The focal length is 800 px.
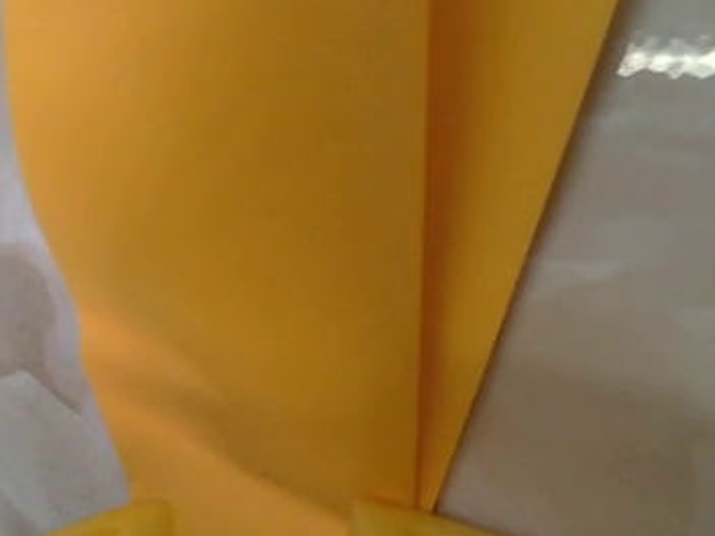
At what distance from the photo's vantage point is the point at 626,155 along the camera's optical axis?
6.6 cm

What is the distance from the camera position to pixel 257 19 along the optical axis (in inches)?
3.18

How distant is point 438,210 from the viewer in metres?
0.077

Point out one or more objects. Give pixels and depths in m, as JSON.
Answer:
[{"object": "sheet", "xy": [221, 104], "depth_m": 0.087}]

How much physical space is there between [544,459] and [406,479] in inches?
0.65

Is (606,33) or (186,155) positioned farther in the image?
(186,155)

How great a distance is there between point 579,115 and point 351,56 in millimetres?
22

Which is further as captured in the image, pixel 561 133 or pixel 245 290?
pixel 245 290

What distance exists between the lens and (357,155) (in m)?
0.079

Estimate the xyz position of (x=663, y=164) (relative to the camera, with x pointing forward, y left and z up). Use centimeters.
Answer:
(6.5, -2.4, 0.8)

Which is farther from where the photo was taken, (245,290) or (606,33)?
(245,290)

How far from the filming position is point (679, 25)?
2.42 inches

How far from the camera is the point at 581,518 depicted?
3.06 inches

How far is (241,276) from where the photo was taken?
9.2 cm

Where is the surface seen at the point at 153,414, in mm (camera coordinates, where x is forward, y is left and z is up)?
(109, 28, -20)

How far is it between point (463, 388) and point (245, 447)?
33 mm

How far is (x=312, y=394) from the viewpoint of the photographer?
0.092 metres
